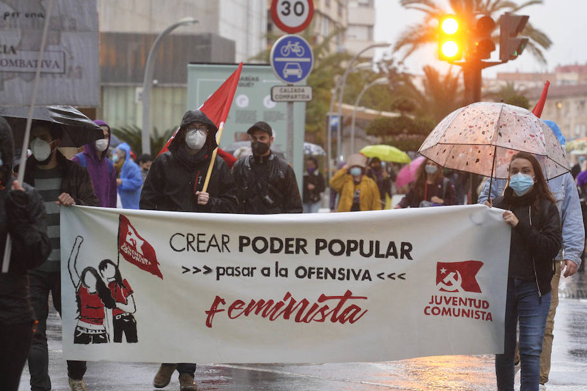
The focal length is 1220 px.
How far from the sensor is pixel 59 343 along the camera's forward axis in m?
10.8

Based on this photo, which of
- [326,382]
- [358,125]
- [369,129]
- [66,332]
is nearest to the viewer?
[66,332]

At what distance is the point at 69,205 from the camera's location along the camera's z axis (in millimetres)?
7642

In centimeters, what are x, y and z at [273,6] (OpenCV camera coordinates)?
(-23, -217, 1398)

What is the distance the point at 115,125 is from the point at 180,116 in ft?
8.38

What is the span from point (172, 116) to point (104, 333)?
132 ft

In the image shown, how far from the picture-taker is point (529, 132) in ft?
25.7

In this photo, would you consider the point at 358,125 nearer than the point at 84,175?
No

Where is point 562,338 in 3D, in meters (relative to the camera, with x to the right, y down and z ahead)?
(2.65, 1.41, 12.17)

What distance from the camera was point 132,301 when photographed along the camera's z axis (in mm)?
7711

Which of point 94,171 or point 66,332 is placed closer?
point 66,332

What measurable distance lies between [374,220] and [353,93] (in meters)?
67.3

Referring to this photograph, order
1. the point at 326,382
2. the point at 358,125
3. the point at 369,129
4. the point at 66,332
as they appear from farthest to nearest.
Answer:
the point at 358,125
the point at 369,129
the point at 326,382
the point at 66,332

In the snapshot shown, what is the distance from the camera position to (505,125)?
25.8 ft

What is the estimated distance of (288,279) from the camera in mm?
7831

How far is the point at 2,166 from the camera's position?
5.36 metres

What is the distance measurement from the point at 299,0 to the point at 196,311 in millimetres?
7169

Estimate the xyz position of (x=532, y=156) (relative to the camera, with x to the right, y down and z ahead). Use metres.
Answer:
(1.49, -0.25, 7.70)

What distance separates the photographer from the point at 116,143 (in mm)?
20001

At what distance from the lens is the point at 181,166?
8.68 meters

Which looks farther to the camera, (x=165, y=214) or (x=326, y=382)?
(x=326, y=382)

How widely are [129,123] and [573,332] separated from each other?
35.7 meters

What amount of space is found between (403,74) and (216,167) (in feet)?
175
